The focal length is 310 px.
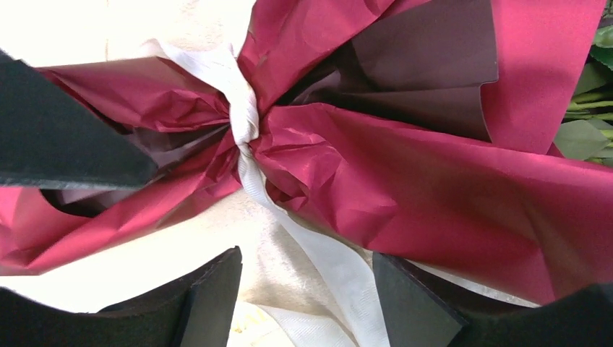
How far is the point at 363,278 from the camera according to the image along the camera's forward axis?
153 mm

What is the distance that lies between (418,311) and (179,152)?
0.361ft

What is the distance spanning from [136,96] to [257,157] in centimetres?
5.2

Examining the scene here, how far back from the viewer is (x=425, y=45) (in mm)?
88

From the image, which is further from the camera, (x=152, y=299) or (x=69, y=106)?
(x=69, y=106)

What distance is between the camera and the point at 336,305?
0.164 m

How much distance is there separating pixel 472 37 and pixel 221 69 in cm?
8.9

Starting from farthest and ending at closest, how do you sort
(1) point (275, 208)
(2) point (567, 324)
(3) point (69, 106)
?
(1) point (275, 208) → (3) point (69, 106) → (2) point (567, 324)

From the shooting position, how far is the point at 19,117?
0.092 meters

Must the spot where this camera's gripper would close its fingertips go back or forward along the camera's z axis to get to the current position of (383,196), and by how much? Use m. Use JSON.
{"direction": "back", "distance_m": 0.034}

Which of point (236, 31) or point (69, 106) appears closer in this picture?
point (69, 106)

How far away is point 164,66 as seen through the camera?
0.133 meters

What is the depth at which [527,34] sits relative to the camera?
0.079 metres

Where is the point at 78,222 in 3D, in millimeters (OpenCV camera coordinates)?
(-115, 22, 153)

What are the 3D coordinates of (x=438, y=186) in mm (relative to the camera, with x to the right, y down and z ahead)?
(39, 3, 96)

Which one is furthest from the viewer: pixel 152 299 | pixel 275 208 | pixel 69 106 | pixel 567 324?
pixel 275 208

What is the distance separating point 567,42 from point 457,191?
1.78 inches

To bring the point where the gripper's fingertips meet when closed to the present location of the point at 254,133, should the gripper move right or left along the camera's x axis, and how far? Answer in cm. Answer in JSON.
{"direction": "left", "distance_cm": 2.1}

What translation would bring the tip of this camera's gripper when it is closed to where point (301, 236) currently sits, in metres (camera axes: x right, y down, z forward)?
(-0.003, -0.008, 0.005)

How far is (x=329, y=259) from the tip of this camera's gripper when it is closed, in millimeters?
13

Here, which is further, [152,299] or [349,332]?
[349,332]

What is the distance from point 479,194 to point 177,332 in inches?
3.44

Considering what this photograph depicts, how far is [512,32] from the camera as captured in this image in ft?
0.261

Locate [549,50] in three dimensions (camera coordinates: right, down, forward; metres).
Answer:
(0.059, -0.032, 0.077)

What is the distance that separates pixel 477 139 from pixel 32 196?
185 millimetres

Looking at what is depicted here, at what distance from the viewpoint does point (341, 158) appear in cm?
11.7

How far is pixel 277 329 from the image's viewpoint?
0.176 metres
